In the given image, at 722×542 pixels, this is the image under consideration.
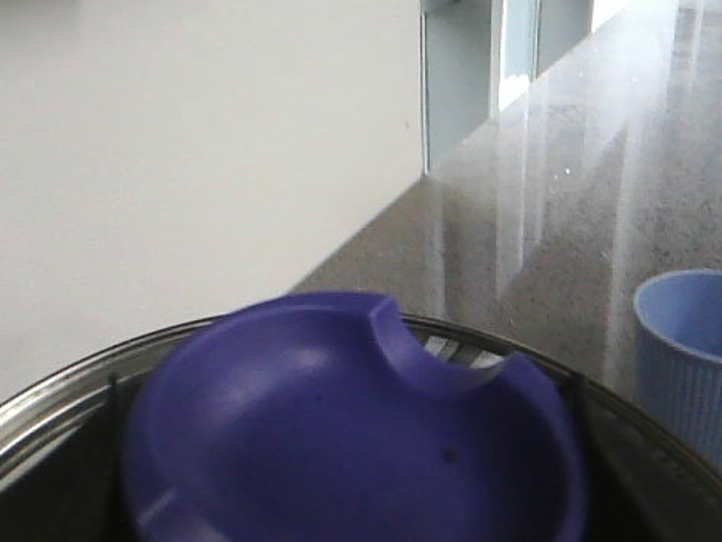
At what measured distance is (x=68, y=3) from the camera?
0.370 m

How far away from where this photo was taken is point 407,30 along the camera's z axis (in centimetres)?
69.7

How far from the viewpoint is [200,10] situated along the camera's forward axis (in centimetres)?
45.2

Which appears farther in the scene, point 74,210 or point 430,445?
point 74,210

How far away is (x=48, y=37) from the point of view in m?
0.365

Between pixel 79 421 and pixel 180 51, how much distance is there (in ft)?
1.018

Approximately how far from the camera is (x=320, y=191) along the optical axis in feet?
2.051

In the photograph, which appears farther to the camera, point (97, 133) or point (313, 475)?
point (97, 133)

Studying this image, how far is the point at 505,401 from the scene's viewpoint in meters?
0.099

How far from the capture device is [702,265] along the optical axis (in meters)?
0.618

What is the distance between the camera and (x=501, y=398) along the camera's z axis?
99 millimetres

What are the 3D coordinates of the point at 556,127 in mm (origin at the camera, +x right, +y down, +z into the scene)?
(237, -175, 915)

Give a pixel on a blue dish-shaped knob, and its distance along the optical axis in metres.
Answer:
(354,465), 0.097 metres

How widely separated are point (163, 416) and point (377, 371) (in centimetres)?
2.9

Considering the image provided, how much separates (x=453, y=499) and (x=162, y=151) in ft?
1.289

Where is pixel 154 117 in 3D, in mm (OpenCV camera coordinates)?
(-121, -90, 440)

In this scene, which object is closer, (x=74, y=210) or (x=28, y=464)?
(x=28, y=464)

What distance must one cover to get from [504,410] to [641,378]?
314 millimetres
